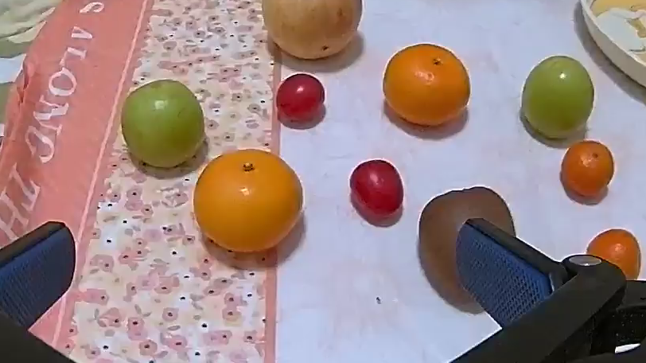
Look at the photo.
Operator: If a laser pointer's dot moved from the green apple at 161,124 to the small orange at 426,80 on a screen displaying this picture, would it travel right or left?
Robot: right
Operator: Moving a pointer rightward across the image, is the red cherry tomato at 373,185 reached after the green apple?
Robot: yes
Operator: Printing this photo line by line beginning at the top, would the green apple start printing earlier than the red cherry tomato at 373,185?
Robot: yes
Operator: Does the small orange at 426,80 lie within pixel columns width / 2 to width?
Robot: yes
